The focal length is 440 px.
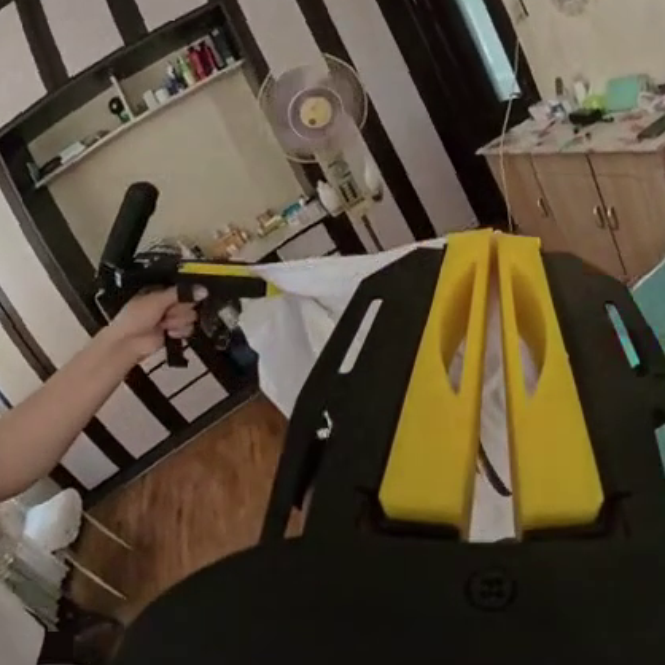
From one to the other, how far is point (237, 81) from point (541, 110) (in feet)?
7.614

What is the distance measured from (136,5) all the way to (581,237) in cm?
324.0

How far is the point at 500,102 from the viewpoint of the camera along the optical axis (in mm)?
2662

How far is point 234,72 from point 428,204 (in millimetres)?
1868

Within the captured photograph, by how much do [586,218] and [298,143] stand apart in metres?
1.469

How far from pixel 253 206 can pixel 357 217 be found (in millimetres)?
1351

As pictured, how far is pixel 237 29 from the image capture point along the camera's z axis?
2.679m

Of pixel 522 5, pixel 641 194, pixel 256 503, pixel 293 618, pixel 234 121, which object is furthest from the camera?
pixel 234 121

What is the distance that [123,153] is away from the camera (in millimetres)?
3147

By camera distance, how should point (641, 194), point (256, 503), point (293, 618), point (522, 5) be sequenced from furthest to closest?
point (256, 503), point (522, 5), point (641, 194), point (293, 618)

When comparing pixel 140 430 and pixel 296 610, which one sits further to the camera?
pixel 140 430

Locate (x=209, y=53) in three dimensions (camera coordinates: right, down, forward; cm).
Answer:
(-106.8, -199.0, 297.1)

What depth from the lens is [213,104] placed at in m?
3.172

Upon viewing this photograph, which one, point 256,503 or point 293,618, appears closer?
point 293,618

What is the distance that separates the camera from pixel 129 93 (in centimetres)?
301.1

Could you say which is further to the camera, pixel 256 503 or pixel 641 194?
pixel 256 503

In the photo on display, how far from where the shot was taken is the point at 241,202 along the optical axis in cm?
351.8

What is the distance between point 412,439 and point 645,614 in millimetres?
43

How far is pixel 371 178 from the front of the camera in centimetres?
239.5

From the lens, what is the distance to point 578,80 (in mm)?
1851

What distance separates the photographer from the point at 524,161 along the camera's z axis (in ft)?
6.449

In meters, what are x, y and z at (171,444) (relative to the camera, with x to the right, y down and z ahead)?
(-1.301, 0.895, 3.545)

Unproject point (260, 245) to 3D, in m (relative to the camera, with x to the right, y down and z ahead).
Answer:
(-0.556, -0.625, 3.360)
